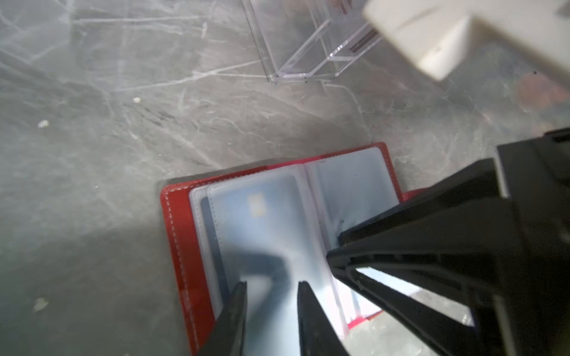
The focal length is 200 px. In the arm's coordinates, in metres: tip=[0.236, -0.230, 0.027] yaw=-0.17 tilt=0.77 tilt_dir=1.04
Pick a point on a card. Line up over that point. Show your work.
Card: pixel (256, 216)
Where the gripper would land: (264, 287)
Error right in the picture ≈ -0.006 m
Error up in the picture ≈ 0.034 m
Picture right, in the arm's axes = (cos(yaw), sin(yaw)) = (cos(-0.17), sin(-0.17)) = (0.986, -0.169)
Picture up, in the arm's axes = (-sin(yaw), cos(yaw)) = (0.169, 0.986)
Move = error right · picture right + error up · picture up = -0.006 · (0.986, -0.169) + 0.034 · (0.169, 0.986) = (0.000, 0.035) m
Goal = tip + move = (0.236, -0.230) + (0.000, 0.035) = (0.236, -0.195) m
Distance to move = √(0.000² + 0.035²) = 0.035 m
Lined up before the move (within 0.02 m)? 0.035 ≥ 0.02, so no
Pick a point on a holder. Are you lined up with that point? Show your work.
Holder: pixel (177, 234)
Where the gripper would land: (264, 287)
Error right in the picture ≈ -0.045 m
Error up in the picture ≈ 0.026 m
Picture right, in the arm's axes = (cos(yaw), sin(yaw)) = (cos(-0.17), sin(-0.17)) = (0.986, -0.169)
Picture up, in the arm's axes = (-sin(yaw), cos(yaw)) = (0.169, 0.986)
Move = error right · picture right + error up · picture up = -0.045 · (0.986, -0.169) + 0.026 · (0.169, 0.986) = (-0.040, 0.033) m
Goal = tip + move = (0.236, -0.230) + (-0.040, 0.033) = (0.196, -0.197) m
Distance to move = √((-0.040)² + 0.033²) = 0.052 m
Lined up (within 0.02 m)? 0.052 ≥ 0.02, so no
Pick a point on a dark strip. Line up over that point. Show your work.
Dark strip: pixel (213, 237)
Where the gripper would land: (264, 287)
Error right in the picture ≈ -0.028 m
Error up in the picture ≈ 0.025 m
Picture right, in the arm's axes = (cos(yaw), sin(yaw)) = (cos(-0.17), sin(-0.17)) = (0.986, -0.169)
Picture up, in the arm's axes = (-sin(yaw), cos(yaw)) = (0.169, 0.986)
Move = error right · picture right + error up · picture up = -0.028 · (0.986, -0.169) + 0.025 · (0.169, 0.986) = (-0.023, 0.029) m
Goal = tip + move = (0.236, -0.230) + (-0.023, 0.029) = (0.213, -0.201) m
Distance to move = √((-0.023)² + 0.029²) = 0.037 m
Lined up before the move (within 0.02 m)? 0.037 ≥ 0.02, so no
